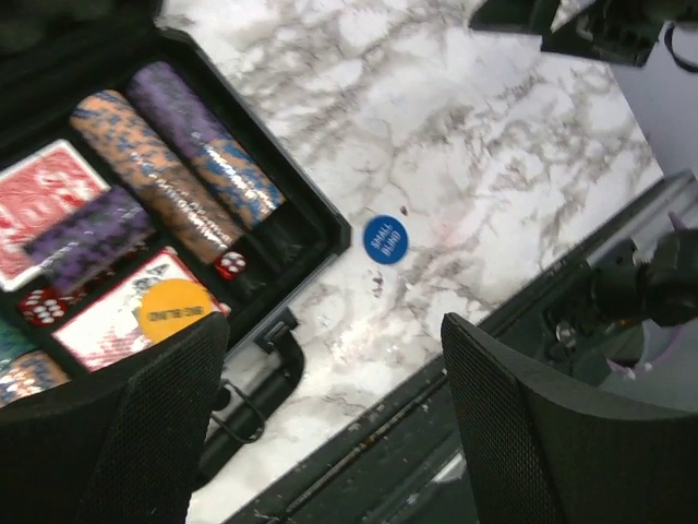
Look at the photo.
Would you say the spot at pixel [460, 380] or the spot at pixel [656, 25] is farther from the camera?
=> the spot at pixel [656, 25]
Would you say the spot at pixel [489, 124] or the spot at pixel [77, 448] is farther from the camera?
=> the spot at pixel [489, 124]
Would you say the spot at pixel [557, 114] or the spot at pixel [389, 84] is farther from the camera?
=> the spot at pixel [557, 114]
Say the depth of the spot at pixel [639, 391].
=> ~52.7 centimeters
